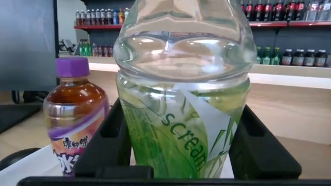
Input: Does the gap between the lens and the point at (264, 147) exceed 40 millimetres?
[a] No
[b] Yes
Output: b
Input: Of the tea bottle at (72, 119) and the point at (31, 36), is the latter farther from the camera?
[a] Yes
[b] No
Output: a
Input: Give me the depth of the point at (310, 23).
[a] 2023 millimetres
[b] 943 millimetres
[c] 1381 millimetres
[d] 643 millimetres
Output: c
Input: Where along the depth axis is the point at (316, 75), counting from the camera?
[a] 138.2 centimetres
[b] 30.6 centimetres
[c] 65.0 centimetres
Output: b
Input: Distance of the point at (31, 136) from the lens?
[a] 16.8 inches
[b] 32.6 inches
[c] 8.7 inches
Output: a
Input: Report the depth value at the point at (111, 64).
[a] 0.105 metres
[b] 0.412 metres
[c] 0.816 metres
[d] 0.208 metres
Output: b
